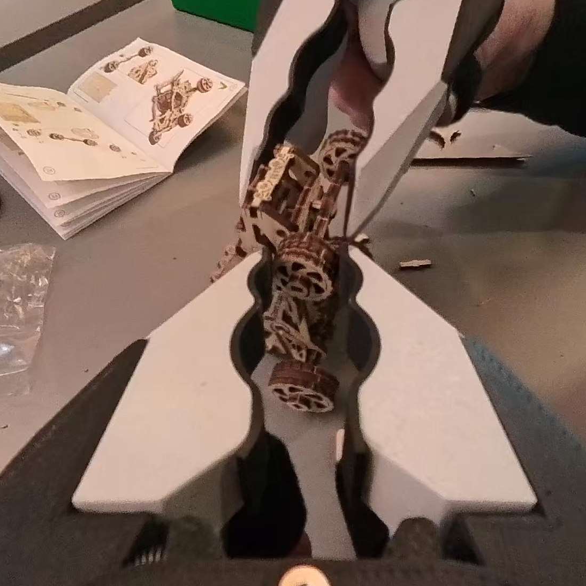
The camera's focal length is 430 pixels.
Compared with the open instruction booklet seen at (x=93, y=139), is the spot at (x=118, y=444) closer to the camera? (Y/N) Y
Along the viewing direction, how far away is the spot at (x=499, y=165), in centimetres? 30.4
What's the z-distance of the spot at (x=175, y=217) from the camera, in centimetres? 29.8
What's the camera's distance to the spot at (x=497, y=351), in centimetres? 22.2
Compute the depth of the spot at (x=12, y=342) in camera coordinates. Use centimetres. 24.3
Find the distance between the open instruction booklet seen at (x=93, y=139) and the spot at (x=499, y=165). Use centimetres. 29.1
